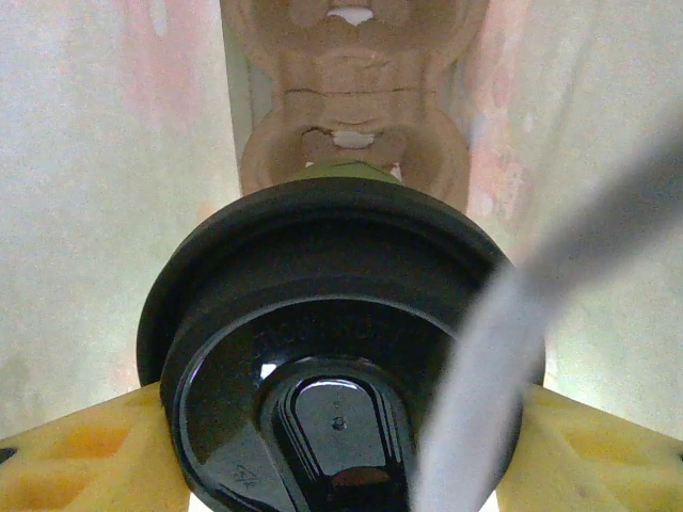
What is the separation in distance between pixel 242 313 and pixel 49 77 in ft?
0.726

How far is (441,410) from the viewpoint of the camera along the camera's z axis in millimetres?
81

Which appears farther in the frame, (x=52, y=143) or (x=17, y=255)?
(x=17, y=255)

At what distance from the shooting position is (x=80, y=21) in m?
0.202

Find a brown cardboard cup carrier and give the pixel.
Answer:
[351, 107]

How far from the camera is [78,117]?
22.3 cm

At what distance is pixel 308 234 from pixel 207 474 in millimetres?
52

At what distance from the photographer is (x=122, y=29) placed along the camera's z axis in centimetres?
20.3

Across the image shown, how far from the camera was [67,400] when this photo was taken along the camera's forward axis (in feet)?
1.030

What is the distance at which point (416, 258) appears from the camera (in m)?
0.078

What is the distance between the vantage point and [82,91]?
21.7cm

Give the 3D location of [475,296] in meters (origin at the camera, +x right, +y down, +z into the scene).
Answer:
(0.026, 0.008, 0.079)

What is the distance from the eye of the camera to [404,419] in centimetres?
8.0

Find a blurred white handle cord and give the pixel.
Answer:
[497,373]

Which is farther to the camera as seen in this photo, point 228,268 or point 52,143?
point 52,143

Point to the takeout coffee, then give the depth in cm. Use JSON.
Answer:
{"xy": [331, 320], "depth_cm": 7.3}

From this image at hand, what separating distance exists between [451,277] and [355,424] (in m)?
0.034

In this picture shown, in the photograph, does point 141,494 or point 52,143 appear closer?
point 141,494

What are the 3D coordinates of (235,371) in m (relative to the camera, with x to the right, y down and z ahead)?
(-0.019, 0.021, 0.075)

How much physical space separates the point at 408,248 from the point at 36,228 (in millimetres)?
264
